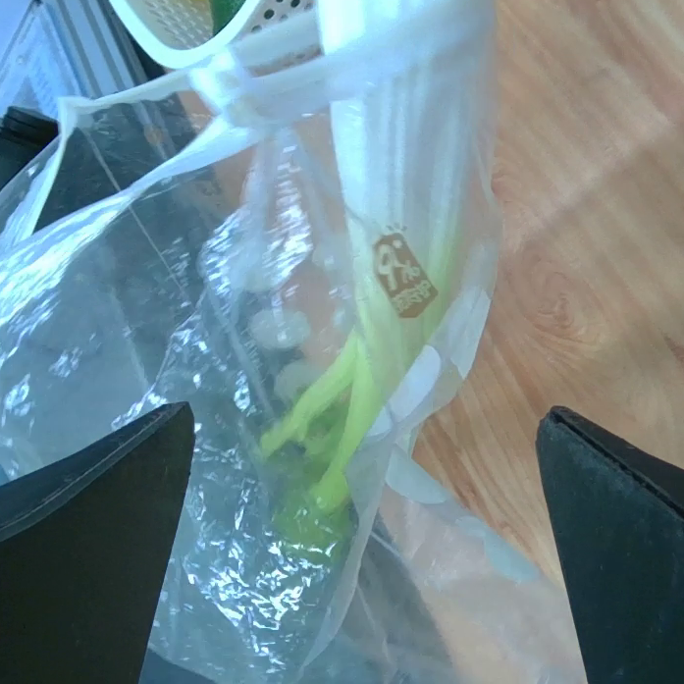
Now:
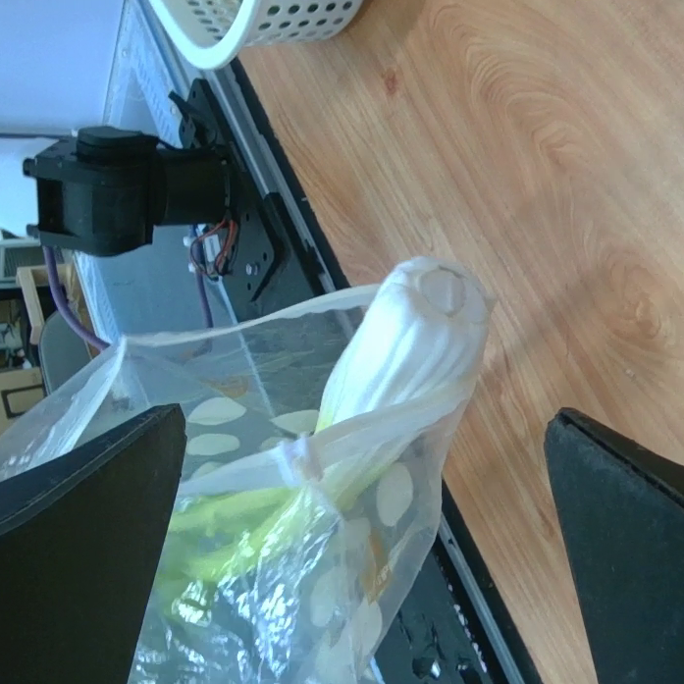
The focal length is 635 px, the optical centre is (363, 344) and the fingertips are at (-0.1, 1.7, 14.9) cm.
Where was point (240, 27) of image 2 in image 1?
[230, 34]
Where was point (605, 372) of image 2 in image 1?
[525, 358]
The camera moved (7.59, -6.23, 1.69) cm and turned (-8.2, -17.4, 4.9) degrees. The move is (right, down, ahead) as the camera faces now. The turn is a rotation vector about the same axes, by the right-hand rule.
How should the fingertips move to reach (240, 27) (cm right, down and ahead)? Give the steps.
Same point in image 1: (230, 34)
Lens distortion: small
With the camera's turn undone = (230, 34) rotated by (8.2, 17.4, -4.9) degrees = (391, -73)
Parallax in x = 391 - 240 = 151 px
Pixels from centre = 391 - 363 = 28 px
Depth = (focal length * move right - pixels from centre * move ahead) / parallax = (635 * 7.59 - 28 * 1.69) / 151 = (4819.65 - 47.32) / 151 = 4772.33 / 151 = 31.6 cm
Right of the camera = (x - centre x) * depth / focal length = (240 - 363) * 31.6 / 635 = -6.1 cm
Down from the camera = (y - centre y) * depth / focal length = (27 - 344) * 31.6 / 635 = -15.8 cm
Offset = (right, down, depth) - fingertips = (-6.1, -15.8, 31.6) - (-0.1, 1.7, 14.9) = (-6.0, -17.5, 16.7) cm
Between the fingers? no
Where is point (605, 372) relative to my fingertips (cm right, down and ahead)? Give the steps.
Same point in image 1: (525, 358)
Lens distortion: small
With the camera's turn undone = (525, 358) rotated by (8.2, 17.4, -4.9) degrees = (755, 236)
Parallax in x = 755 - 605 = 150 px
Pixels from centre = 755 - 363 = 392 px
Depth = (focal length * move right - pixels from centre * move ahead) / parallax = (635 * 7.59 - 392 * 1.69) / 150 = (4819.65 - 662.48) / 150 = 4157.17 / 150 = 27.7 cm
Right of the camera = (x - centre x) * depth / focal length = (605 - 363) * 27.7 / 635 = 10.6 cm
Down from the camera = (y - centre y) * depth / focal length = (372 - 344) * 27.7 / 635 = 1.2 cm
Offset = (right, down, depth) - fingertips = (10.6, 1.2, 27.7) - (-0.1, 1.7, 14.9) = (10.7, -0.5, 12.8) cm
Between the fingers? no
